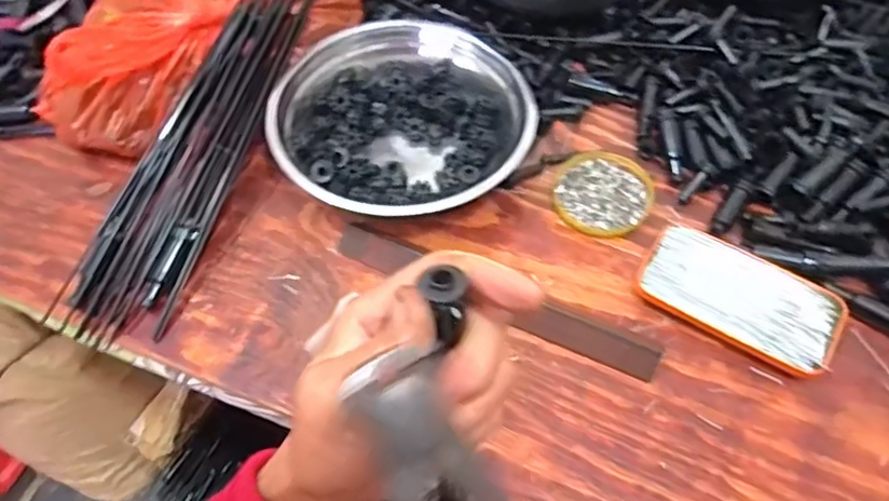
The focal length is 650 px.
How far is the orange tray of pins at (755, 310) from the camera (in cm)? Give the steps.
Edges: (650, 253), (837, 345)
Physical size ≈ 16.2 cm
Apparent size = √((837 - 650)² + (345 - 253)²) = 208 px
Distance = focal length · physical size / apparent size = 650 · 16.2 / 208 = 50.6 cm
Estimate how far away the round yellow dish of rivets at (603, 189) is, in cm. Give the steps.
Edges: (552, 194), (654, 194)
Physical size ≈ 8.9 cm
Apparent size = 654 - 552 = 102 px
Distance = focal length · physical size / apparent size = 650 · 8.9 / 102 = 56.7 cm
